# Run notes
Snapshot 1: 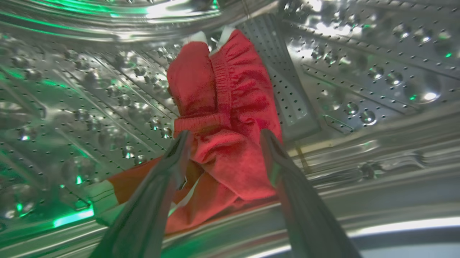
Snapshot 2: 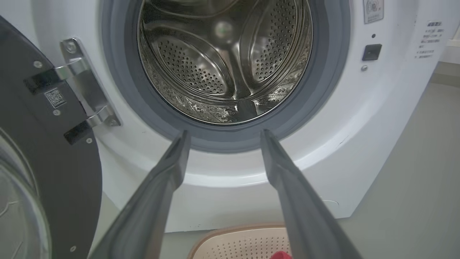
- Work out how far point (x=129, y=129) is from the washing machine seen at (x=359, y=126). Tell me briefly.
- 40.2 centimeters
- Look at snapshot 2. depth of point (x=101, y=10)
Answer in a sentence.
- It's roughly 21.4 centimeters from the lens.
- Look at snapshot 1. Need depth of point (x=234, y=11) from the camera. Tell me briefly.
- Depth: 27.5 centimeters.
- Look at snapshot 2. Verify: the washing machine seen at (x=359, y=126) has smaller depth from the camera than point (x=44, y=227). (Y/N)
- N
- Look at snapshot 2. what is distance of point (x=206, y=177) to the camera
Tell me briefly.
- Looks like 38.9 centimeters.
